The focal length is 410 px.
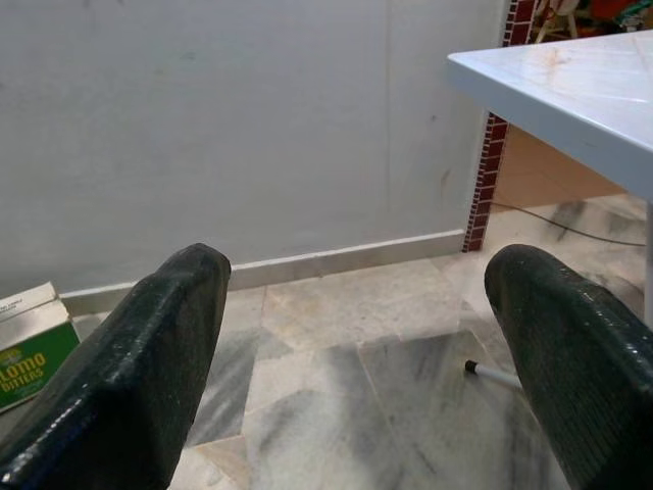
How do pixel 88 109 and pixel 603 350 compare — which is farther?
pixel 88 109

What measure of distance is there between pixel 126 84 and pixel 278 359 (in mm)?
758

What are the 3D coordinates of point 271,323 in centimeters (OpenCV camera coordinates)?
(-15.5, 24.0, 119.0)

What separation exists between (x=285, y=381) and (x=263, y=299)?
0.984ft

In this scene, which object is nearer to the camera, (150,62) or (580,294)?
(580,294)

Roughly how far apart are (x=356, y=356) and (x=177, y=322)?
3.471 feet

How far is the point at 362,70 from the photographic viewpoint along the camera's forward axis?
1.035 meters

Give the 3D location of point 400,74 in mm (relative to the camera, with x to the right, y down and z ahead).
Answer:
(189, -420, 1058)

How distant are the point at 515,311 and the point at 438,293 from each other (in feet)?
3.972

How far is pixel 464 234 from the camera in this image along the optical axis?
4.524ft

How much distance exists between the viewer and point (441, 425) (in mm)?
925

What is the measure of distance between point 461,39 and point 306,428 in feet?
3.306

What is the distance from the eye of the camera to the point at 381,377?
103.0 centimetres

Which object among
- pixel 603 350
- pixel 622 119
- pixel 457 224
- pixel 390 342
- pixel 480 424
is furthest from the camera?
pixel 457 224

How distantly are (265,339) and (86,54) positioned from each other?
0.800 meters

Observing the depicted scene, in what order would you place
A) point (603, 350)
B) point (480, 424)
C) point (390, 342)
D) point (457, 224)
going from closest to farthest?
point (603, 350), point (480, 424), point (390, 342), point (457, 224)

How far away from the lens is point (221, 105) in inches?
39.69

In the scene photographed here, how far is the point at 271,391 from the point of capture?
1.015 m

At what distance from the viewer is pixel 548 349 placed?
0.077 metres

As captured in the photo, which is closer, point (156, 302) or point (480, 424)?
point (156, 302)

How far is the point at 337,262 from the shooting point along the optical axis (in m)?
1.330

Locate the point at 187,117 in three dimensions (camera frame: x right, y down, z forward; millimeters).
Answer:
(-337, -293, 1007)

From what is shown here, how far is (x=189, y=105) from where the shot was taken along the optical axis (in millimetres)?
992
